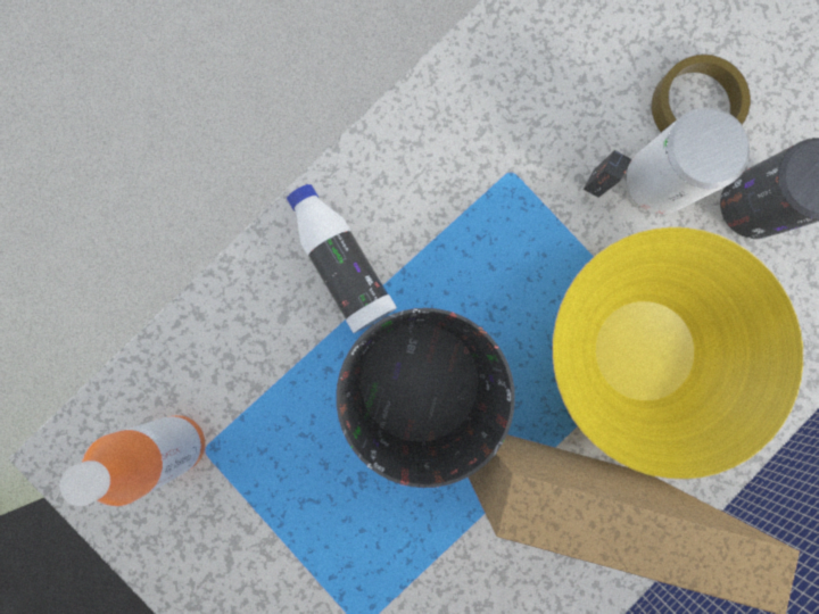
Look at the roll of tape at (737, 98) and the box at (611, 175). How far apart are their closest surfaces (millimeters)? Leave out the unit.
75
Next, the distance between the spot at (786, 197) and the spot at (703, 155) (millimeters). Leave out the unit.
83
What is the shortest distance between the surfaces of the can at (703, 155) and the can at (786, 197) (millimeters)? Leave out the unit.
28
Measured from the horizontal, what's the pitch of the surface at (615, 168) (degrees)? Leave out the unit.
1
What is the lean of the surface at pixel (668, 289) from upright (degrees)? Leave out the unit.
39
